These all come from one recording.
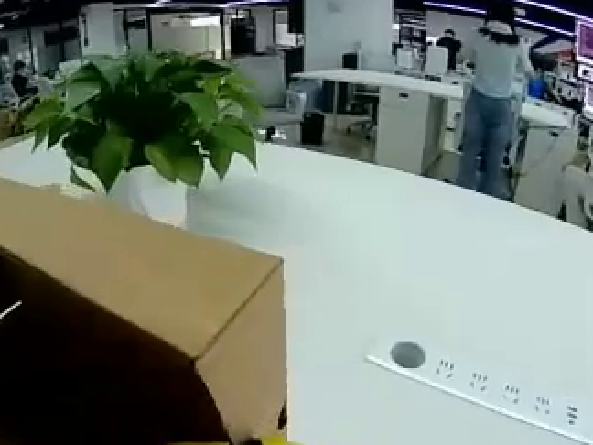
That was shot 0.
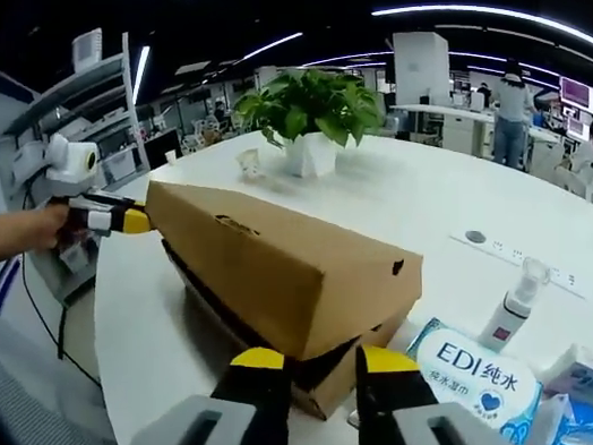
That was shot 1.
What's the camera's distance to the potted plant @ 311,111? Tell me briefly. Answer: Looks like 523 millimetres.
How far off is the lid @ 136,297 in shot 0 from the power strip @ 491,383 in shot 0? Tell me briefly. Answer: approx 403 millimetres
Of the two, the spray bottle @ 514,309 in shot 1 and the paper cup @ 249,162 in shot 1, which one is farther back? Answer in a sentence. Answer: It's the paper cup.
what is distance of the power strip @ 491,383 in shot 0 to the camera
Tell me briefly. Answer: Approximately 356 millimetres.
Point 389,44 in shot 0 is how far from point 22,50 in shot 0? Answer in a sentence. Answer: It's about 5663 millimetres.
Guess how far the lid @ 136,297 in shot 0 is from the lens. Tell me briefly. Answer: Roughly 83 millimetres.
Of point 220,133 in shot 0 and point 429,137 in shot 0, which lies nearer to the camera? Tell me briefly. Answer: Point 220,133 in shot 0, it seems.
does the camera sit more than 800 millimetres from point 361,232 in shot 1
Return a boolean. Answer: False
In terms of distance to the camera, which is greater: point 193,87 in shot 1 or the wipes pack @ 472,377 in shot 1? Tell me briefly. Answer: Looks like point 193,87 in shot 1.
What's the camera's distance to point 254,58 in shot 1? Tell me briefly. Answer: Roughly 5382 millimetres.
